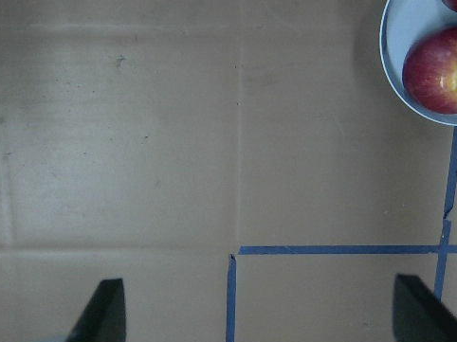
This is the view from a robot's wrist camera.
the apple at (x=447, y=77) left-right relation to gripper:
Right.
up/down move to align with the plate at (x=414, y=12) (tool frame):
Up by 15 cm.
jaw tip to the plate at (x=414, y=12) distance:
36 cm.
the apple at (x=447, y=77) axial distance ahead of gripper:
23 cm.
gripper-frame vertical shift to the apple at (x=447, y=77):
Up by 8 cm.
